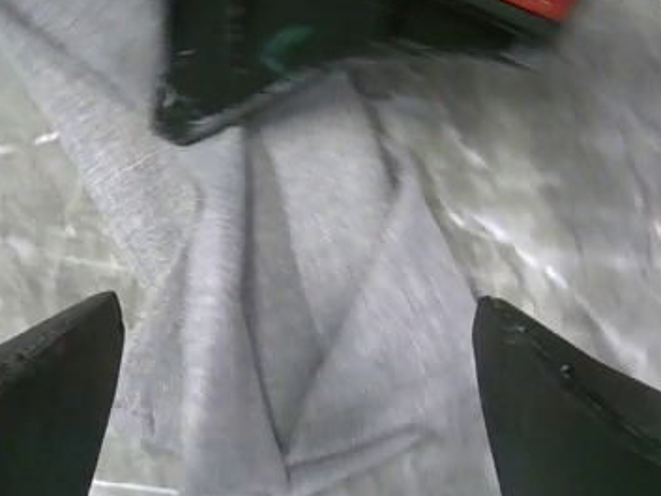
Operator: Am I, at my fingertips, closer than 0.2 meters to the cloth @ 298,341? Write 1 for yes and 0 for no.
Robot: 1
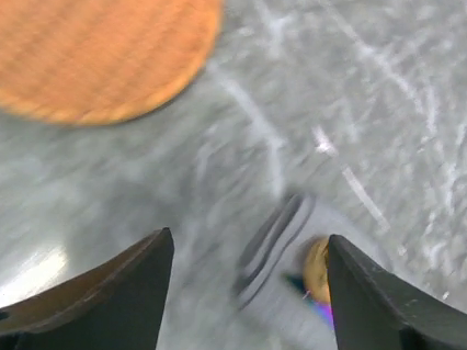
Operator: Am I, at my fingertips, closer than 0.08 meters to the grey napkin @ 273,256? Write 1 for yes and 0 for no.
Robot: 0
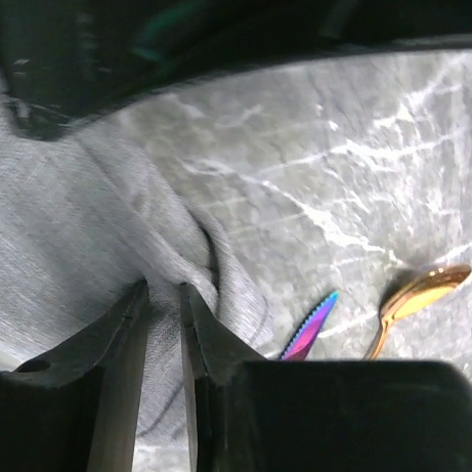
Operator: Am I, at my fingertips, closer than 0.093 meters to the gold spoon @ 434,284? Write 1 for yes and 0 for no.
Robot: 0
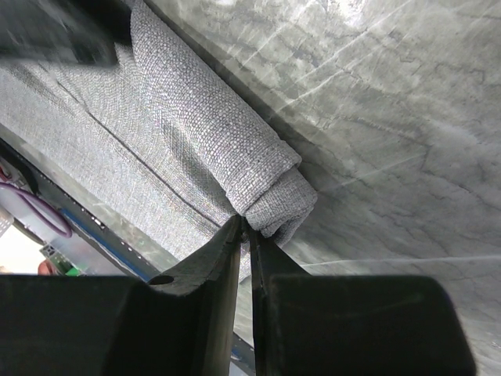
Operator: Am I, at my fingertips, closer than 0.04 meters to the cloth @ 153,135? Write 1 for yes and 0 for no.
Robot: 0
